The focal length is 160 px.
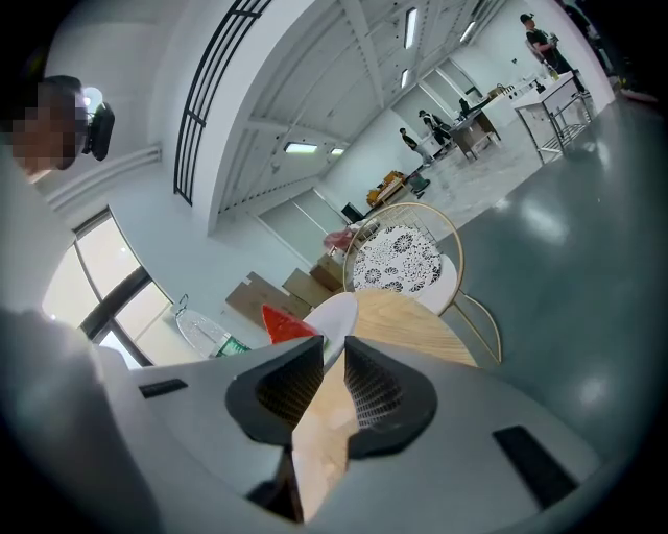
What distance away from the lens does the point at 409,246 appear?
23.20 inches

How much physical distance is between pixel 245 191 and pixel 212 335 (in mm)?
3310

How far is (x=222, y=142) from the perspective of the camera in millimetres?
1247

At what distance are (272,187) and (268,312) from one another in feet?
14.22

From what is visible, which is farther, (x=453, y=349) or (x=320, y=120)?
(x=320, y=120)

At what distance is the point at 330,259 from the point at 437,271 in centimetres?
289.8

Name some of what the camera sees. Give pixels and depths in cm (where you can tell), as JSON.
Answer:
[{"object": "wedge", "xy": [283, 323], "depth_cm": 13.3}, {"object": "plate", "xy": [331, 311]}]

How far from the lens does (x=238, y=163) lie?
197.6 cm

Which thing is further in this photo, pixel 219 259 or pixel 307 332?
pixel 219 259

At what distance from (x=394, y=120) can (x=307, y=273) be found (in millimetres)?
5622

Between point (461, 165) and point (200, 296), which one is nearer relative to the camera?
point (200, 296)

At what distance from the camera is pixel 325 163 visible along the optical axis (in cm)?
525.1

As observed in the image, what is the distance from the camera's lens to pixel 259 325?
6.635 ft

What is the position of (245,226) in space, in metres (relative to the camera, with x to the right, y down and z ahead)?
(-1.774, -0.687, 2.891)

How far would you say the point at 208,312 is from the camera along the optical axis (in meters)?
1.81

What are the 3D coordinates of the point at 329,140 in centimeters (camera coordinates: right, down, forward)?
(-13.3, -327.1, 365.8)

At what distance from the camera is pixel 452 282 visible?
1.376 feet

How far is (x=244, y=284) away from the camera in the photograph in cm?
216.7
